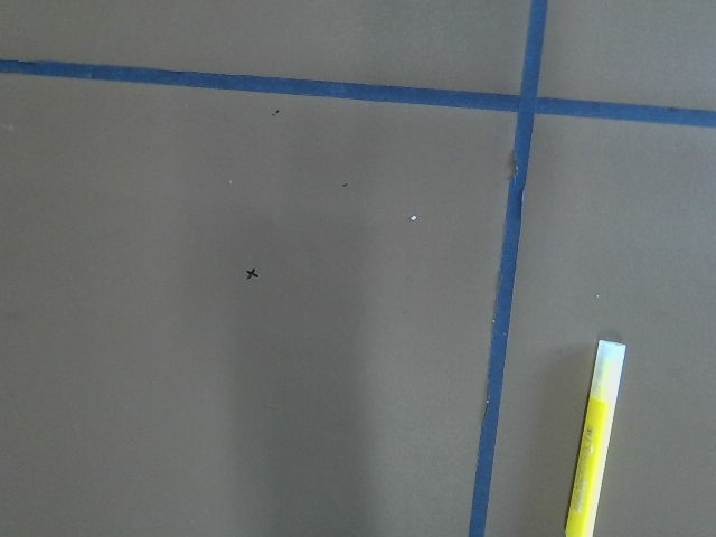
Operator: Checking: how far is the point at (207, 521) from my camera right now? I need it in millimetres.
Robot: 357
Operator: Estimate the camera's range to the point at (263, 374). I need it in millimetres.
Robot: 348
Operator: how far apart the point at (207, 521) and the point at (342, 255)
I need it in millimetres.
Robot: 207
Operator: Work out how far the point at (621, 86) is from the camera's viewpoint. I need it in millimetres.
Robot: 319
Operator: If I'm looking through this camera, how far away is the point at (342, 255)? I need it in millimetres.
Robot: 339
